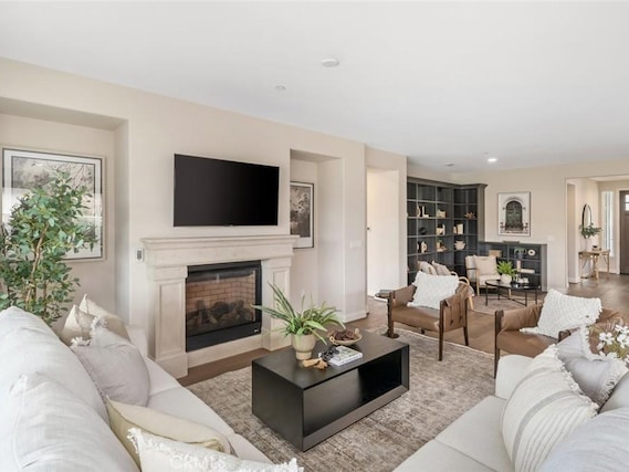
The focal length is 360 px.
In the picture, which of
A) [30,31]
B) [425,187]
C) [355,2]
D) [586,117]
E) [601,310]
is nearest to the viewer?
[355,2]

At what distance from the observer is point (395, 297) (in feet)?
14.0

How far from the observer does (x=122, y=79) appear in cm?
309

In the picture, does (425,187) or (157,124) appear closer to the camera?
(157,124)

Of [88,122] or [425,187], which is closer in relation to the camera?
[88,122]

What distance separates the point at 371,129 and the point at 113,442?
171 inches

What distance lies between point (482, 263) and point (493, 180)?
2.20 m

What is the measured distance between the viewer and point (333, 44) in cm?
245

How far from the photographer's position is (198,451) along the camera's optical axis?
885 mm

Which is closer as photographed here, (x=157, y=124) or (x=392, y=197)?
(x=157, y=124)

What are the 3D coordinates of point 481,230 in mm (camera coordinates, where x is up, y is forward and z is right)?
(127, 8195, 3829)

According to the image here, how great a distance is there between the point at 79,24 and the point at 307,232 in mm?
3538

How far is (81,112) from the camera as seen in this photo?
10.1 ft

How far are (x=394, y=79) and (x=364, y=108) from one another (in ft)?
2.61

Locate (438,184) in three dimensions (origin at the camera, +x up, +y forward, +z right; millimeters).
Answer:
(1091, 7537, 2607)

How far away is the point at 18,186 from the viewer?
315 centimetres

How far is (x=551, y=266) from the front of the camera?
7.38m

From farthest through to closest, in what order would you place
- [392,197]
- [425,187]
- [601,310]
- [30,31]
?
[425,187], [392,197], [601,310], [30,31]

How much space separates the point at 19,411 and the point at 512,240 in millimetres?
8677

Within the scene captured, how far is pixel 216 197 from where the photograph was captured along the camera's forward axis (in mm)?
3719

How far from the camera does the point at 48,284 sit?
9.81ft

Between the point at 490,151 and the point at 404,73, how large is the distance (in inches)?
149

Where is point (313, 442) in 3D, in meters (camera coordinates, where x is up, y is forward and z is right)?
(-1.31, 2.30, 0.00)
